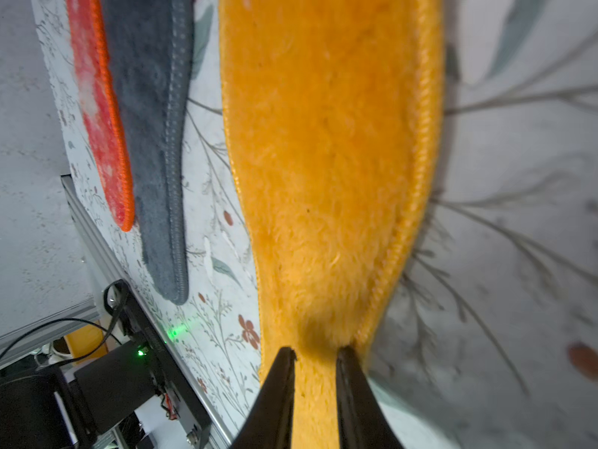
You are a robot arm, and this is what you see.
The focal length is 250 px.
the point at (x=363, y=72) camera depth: 2.4 in
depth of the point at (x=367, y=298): 3.2 in
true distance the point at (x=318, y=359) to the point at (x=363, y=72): 3.7 in
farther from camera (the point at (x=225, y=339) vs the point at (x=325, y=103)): The point at (x=225, y=339)
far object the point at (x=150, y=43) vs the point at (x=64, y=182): The point at (x=64, y=182)
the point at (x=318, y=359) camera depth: 3.9 in
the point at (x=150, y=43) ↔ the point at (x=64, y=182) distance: 16.9 in
